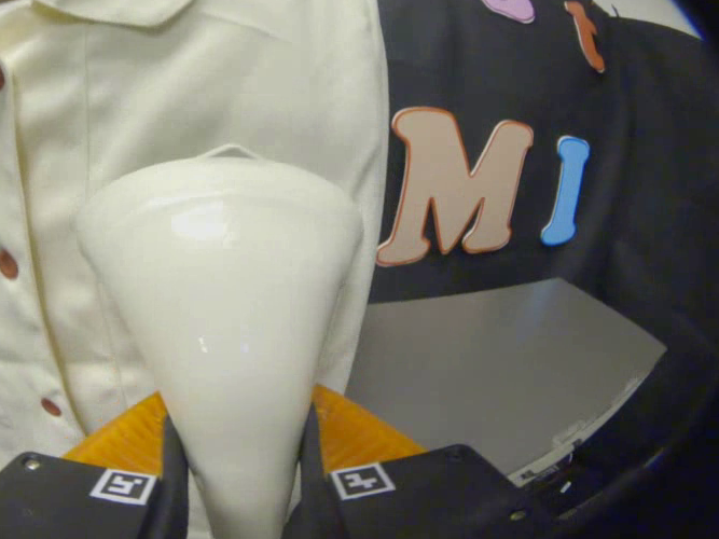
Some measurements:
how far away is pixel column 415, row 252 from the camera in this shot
61.1cm.

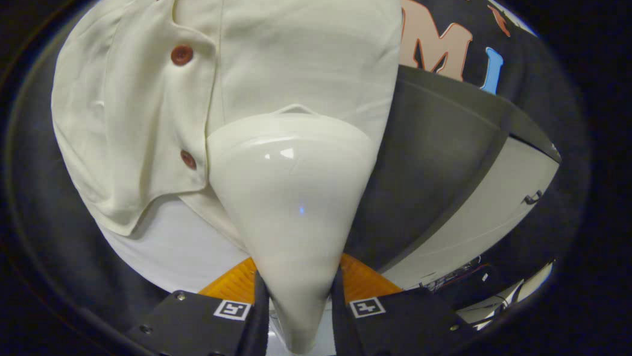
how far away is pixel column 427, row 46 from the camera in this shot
34.3cm.

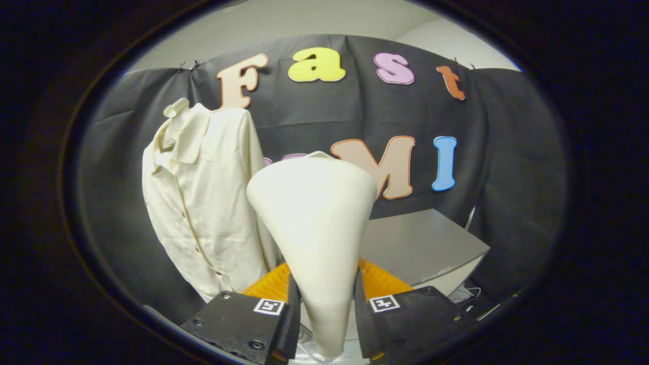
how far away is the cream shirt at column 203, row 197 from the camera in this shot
25.1cm.

